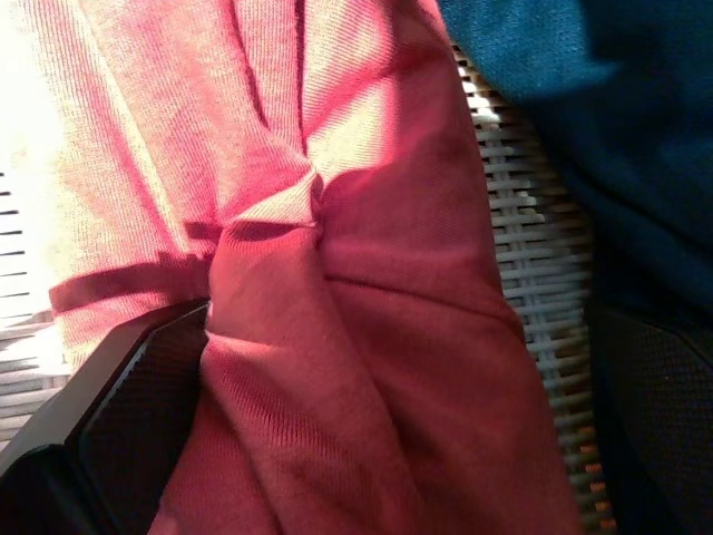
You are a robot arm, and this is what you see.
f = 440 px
**the surface at column 430, row 258 further than 20 centimeters from cam**
no

**What is the depth value of the surface at column 389, row 219?**
Looking through the camera, the surface at column 389, row 219 is about 10.1 centimeters away.

**Range to the surface at column 109, row 283?**
The camera is separated from the surface at column 109, row 283 by 9.8 centimeters.

**Could you estimate how far the surface at column 388, row 158 is from the camera?**
The surface at column 388, row 158 lies at roughly 10.4 centimeters from the camera.

**Can you tell how far the surface at column 362, row 108 is from the camera?**
The depth at the surface at column 362, row 108 is 10.5 centimeters.

**Tell me how far into the scene the surface at column 264, row 88 sits, measured from the camera.**
The depth of the surface at column 264, row 88 is 10.4 centimeters.

**How far off is the surface at column 431, row 449 from whoever took this picture?**
The depth at the surface at column 431, row 449 is 9.1 centimeters.

**What is the true 3D distance from the surface at column 362, row 108 to the surface at column 430, row 258?**
The straight-line distance between the surface at column 362, row 108 and the surface at column 430, row 258 is 4.0 centimeters.

